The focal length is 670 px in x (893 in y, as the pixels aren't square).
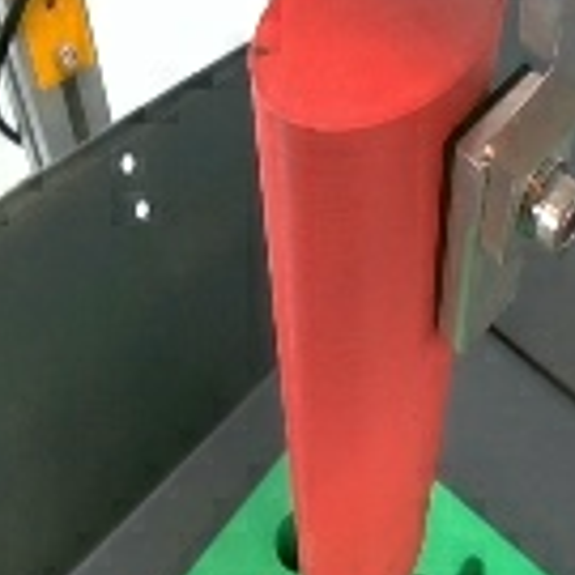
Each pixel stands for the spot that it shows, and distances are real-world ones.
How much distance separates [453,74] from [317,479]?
0.082m

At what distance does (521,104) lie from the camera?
107 millimetres

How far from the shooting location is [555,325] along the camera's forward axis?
423mm

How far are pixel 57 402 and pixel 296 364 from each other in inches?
9.27

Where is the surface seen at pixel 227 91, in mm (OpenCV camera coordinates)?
(-31, -79, 373)

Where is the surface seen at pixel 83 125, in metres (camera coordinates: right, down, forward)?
(-0.110, -0.065, 0.384)

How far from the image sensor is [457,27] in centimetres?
11.0

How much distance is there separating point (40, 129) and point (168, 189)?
73 mm

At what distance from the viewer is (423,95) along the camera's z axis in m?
0.104

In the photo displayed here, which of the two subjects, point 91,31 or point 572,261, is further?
point 572,261

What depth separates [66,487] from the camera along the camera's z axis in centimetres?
35.5

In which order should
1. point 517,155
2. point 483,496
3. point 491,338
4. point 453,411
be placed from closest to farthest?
point 517,155 → point 483,496 → point 453,411 → point 491,338

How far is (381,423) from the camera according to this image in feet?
0.469

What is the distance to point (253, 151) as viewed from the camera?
0.394m

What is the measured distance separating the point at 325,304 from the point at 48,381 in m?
0.248

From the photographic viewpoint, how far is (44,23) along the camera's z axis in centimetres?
34.7

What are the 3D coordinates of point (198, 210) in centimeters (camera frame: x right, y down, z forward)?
(-4.8, -3.1, 37.7)

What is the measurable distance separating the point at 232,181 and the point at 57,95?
94 millimetres

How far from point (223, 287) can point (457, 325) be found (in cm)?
28.2

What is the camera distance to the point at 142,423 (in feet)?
1.244

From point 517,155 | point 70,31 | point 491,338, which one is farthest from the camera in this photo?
point 491,338

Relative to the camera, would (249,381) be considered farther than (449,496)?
Yes

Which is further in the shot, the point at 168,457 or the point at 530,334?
the point at 530,334
